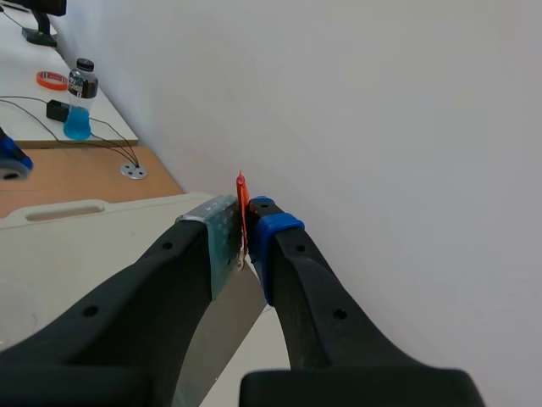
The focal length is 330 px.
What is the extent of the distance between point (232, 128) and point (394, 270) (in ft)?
1.590

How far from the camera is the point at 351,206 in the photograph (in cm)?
62.6

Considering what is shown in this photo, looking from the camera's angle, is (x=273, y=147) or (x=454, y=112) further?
(x=273, y=147)

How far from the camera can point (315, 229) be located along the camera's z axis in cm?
68.8

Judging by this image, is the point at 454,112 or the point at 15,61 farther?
the point at 15,61

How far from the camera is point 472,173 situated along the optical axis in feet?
1.601

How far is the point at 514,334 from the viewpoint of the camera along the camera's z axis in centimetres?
48.5

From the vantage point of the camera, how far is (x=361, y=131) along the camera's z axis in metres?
0.590

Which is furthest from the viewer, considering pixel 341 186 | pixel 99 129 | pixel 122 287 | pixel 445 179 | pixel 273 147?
pixel 99 129

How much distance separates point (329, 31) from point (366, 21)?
0.233 feet

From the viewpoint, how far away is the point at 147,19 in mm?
958

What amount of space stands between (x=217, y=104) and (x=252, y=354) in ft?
1.958

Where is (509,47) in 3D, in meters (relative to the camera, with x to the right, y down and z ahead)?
(0.312, -0.205, 0.436)

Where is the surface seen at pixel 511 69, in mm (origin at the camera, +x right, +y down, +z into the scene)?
(316, -176, 438)

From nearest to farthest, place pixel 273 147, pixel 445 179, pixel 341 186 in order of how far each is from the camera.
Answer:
pixel 445 179 → pixel 341 186 → pixel 273 147

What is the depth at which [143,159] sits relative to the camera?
1014 mm

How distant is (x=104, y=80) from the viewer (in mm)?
1195

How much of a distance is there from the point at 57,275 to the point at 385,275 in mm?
510

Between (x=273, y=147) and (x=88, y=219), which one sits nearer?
(x=88, y=219)

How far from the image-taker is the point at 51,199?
750 mm

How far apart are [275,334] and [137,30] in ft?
3.211

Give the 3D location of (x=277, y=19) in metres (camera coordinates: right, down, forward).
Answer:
(0.003, -0.368, 0.666)

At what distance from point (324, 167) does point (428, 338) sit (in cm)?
35.7
